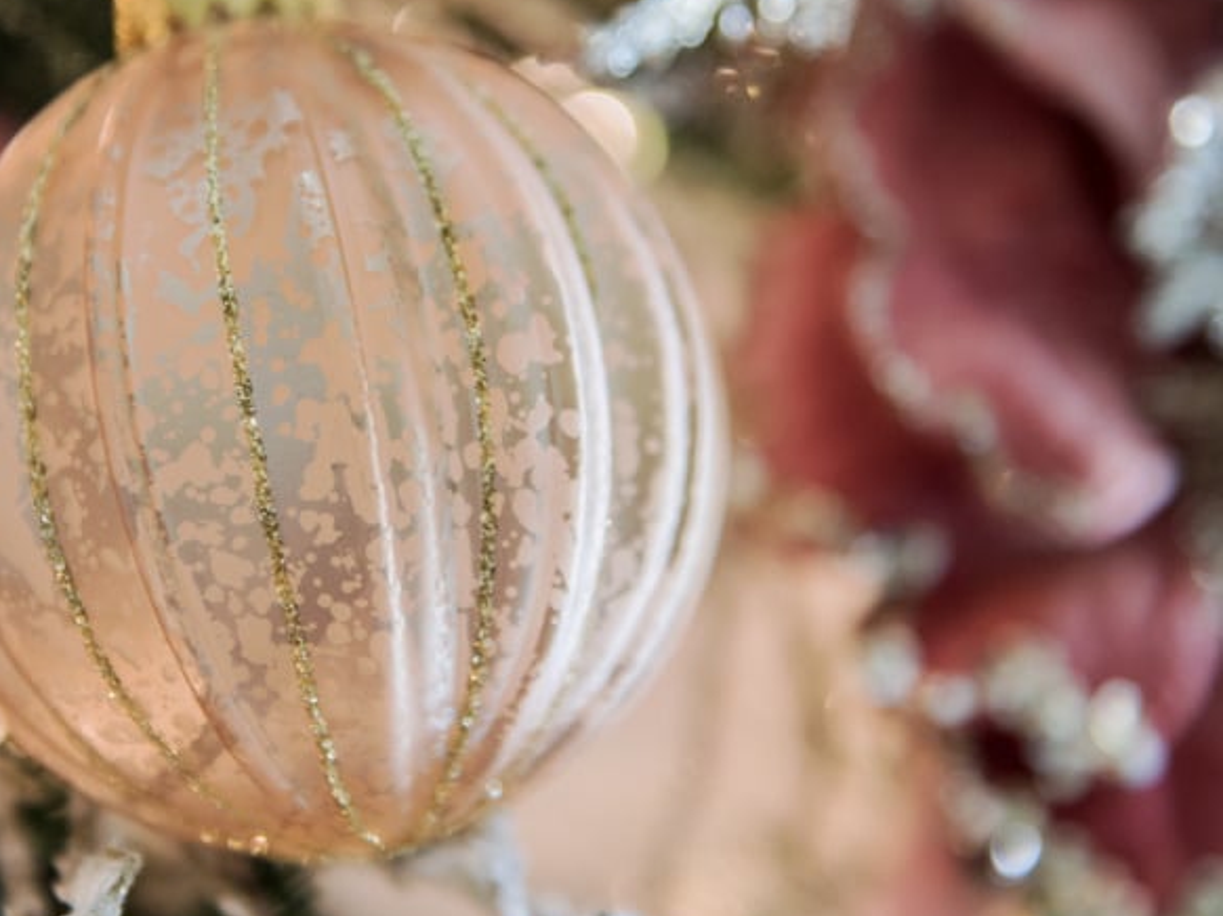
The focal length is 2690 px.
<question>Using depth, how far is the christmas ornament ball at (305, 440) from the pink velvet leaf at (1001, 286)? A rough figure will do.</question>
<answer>142 millimeters</answer>
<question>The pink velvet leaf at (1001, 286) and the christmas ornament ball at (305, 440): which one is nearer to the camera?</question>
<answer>the christmas ornament ball</answer>
